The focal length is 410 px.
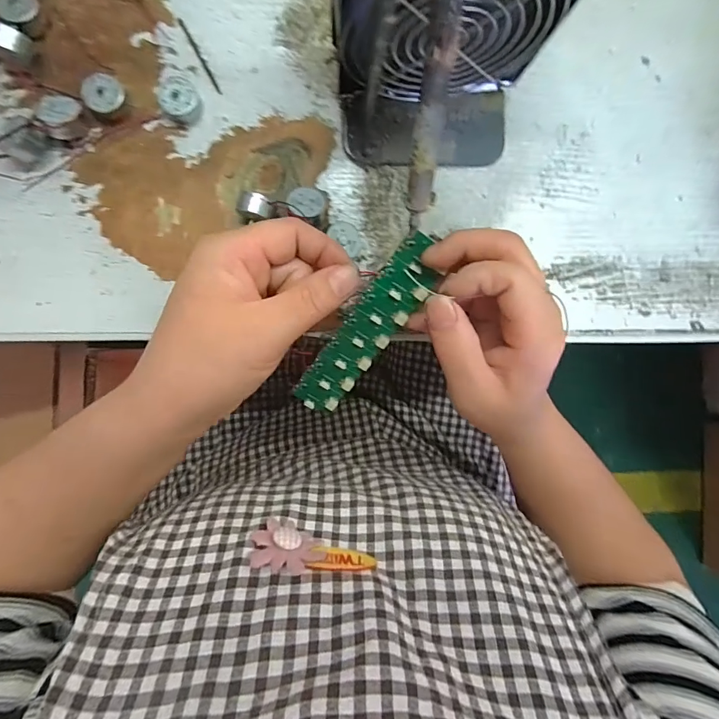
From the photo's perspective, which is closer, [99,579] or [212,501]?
[99,579]

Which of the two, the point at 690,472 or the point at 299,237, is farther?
the point at 690,472

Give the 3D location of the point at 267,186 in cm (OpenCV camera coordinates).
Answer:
(-6.0, -11.7, 26.8)

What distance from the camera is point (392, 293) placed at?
9.36 inches

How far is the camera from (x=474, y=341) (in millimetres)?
205

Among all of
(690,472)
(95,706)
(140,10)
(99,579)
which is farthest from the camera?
(690,472)

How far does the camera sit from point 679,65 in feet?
0.880

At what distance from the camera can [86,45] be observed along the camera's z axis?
0.819 feet

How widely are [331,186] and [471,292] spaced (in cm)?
12.9

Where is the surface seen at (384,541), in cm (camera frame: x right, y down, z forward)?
(1.6, 9.9, 24.1)

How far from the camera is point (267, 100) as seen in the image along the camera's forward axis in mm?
260

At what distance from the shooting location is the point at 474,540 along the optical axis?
23.9 centimetres

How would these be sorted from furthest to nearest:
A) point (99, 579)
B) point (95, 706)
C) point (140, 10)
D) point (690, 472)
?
point (690, 472)
point (140, 10)
point (99, 579)
point (95, 706)

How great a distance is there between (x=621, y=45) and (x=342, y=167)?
0.219 metres

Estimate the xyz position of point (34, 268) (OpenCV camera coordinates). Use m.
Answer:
(-0.201, -0.059, 0.262)

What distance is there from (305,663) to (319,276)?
0.546 ft

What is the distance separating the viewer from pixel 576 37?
266 mm

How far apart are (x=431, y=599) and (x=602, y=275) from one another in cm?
23.5

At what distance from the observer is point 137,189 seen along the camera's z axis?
26.4 cm

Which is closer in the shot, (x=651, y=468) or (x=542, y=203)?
(x=542, y=203)

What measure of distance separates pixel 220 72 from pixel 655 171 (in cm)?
30.9

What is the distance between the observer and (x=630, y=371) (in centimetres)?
87.5

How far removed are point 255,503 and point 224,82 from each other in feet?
0.867
